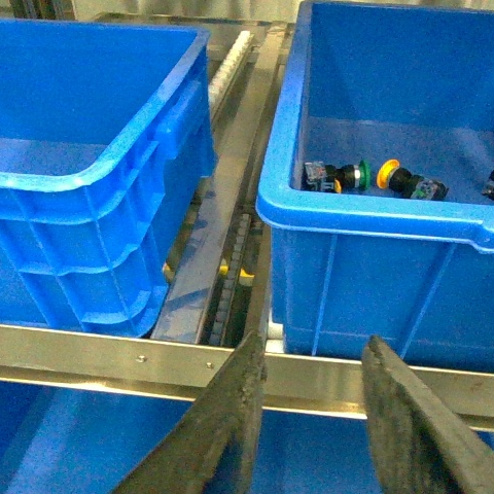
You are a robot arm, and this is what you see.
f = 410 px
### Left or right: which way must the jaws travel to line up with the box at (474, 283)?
right

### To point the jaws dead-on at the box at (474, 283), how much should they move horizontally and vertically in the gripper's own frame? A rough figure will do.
11 cm right, 7 cm down

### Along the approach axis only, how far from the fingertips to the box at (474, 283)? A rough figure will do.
13 cm

